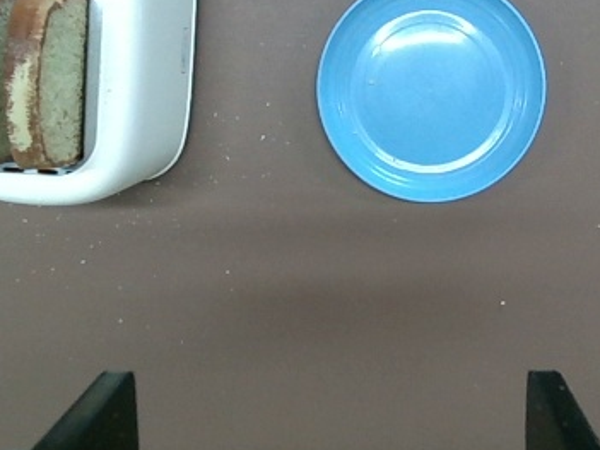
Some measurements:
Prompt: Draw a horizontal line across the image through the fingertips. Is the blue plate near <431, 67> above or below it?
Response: In the image, the blue plate near <431, 67> is above the fingertips.

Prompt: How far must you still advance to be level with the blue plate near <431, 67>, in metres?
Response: Something like 0.434 metres.

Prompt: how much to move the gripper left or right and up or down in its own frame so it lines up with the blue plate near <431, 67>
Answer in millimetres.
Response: The gripper should go 59 millimetres to the right and 84 millimetres up.

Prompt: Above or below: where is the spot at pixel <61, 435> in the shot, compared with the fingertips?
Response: In the shot, the spot at pixel <61, 435> is below the fingertips.

